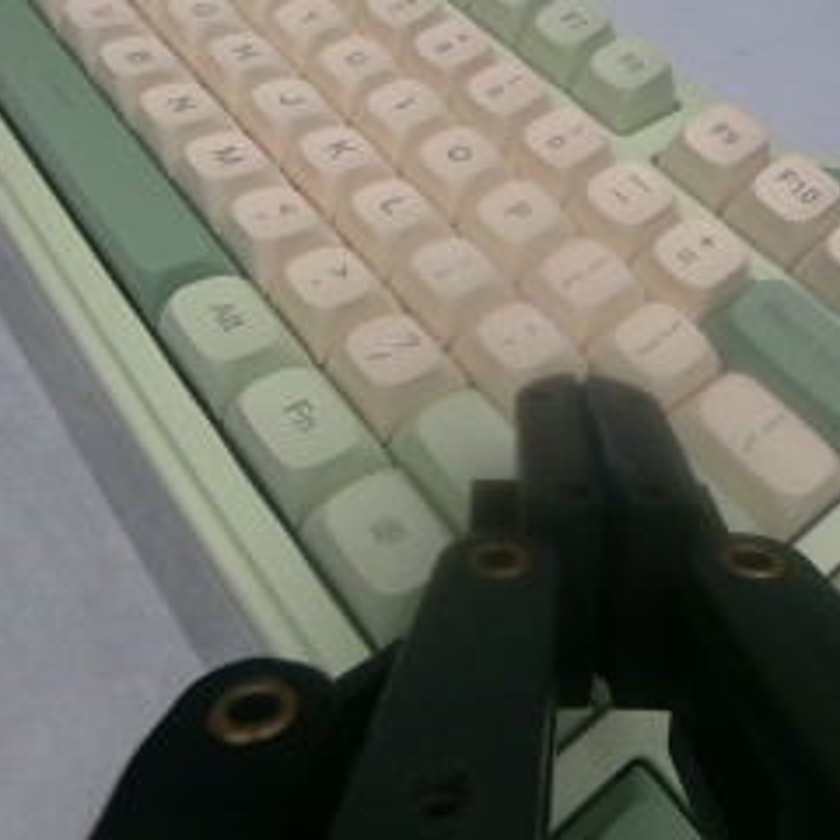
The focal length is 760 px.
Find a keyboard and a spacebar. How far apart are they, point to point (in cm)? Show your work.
Keyboard: pixel (365, 208), depth ~ 14.0 cm
Spacebar: pixel (155, 243), depth ~ 13.1 cm
Offset in the image plane ~ 3.6 cm
Depth offset = 14.0 - 13.1 = 0.9 cm
Straight-line distance = sqrt(offset in the image plane**2 + depth offset**2) = sqrt(3.6**2 + 0.9**2) = 3.7 cm
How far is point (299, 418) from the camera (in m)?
0.114
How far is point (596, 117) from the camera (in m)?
0.165
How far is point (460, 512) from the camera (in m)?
0.109
